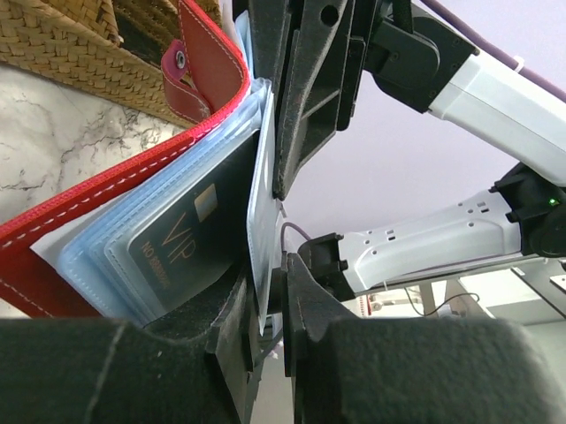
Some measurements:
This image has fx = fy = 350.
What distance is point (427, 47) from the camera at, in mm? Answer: 227
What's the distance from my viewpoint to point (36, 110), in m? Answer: 0.227
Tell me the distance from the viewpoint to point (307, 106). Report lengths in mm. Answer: 167
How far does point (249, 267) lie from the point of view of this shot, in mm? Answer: 121
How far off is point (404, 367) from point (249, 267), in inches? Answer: 3.7
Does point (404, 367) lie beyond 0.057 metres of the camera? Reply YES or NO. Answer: NO.
